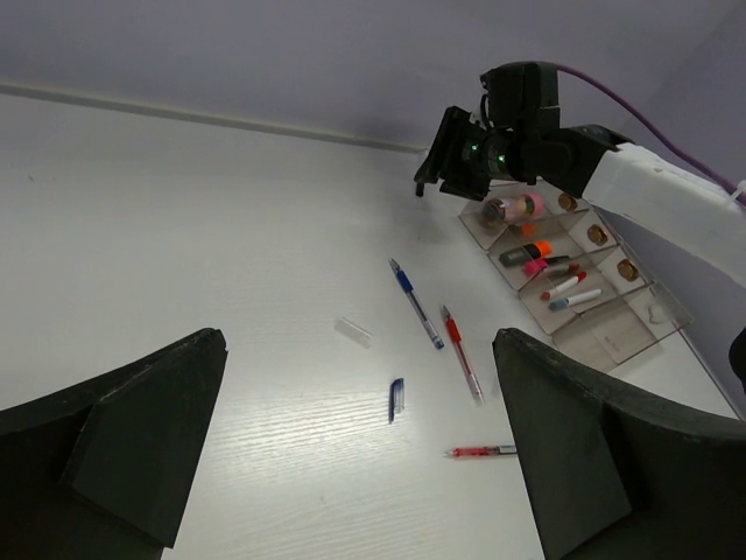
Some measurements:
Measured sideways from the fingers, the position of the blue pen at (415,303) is 0.056 meters right.
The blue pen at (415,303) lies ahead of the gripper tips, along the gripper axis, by 0.261 meters.
